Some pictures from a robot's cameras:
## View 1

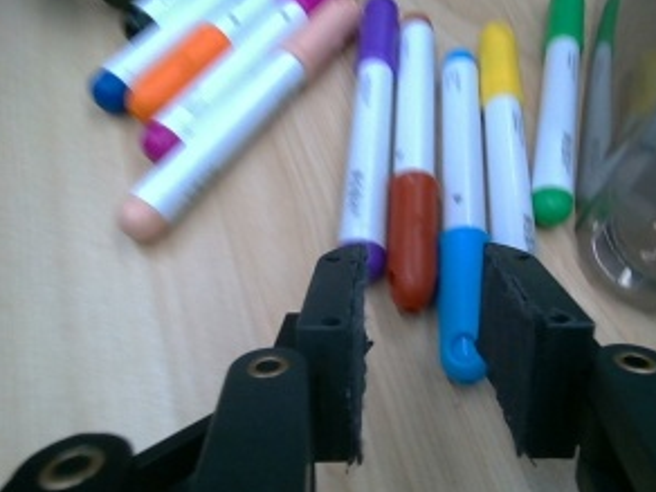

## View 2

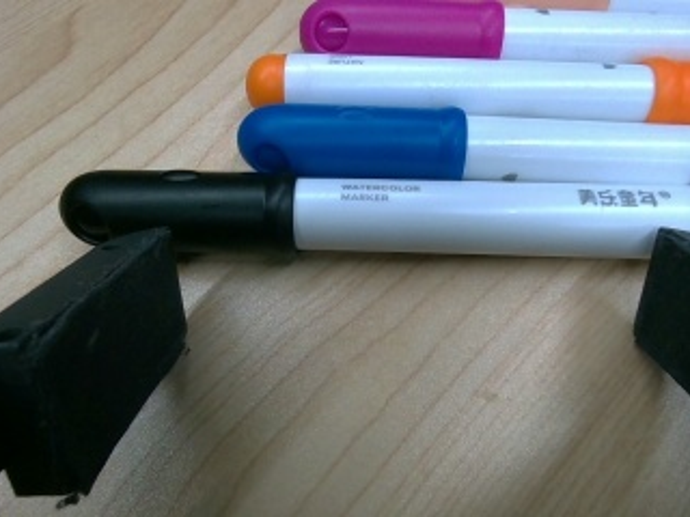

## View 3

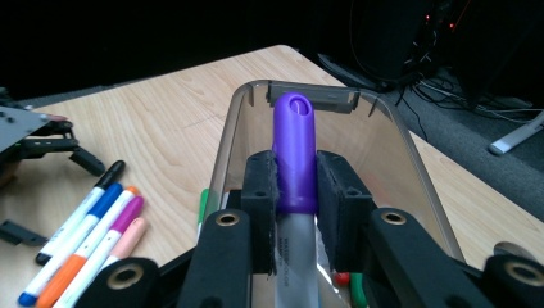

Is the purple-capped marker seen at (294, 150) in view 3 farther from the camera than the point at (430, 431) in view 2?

Yes

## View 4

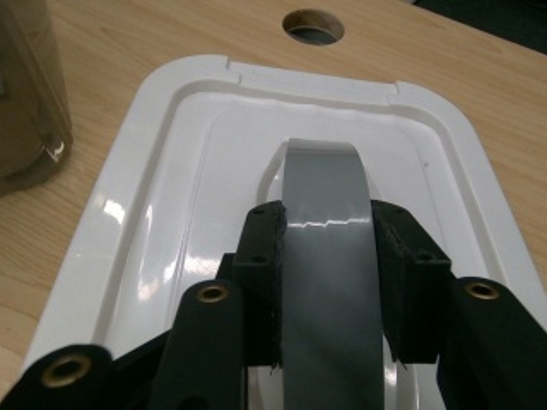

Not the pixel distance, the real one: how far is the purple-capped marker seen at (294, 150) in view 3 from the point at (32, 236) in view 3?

29.5 centimetres

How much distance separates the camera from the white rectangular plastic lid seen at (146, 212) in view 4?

19.6 centimetres

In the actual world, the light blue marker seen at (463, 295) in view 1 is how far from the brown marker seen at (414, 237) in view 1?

2.5 centimetres

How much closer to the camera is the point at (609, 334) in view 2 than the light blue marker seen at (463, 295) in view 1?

4.7 centimetres

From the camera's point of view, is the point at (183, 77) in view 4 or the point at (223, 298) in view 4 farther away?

The point at (183, 77) in view 4

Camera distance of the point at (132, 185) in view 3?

34.3 centimetres

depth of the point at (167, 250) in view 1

16.9 centimetres

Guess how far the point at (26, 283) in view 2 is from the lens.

10.4 centimetres

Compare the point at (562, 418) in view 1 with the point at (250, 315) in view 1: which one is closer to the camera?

The point at (562, 418) in view 1

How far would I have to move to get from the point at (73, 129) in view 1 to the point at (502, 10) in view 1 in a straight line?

19.6 centimetres

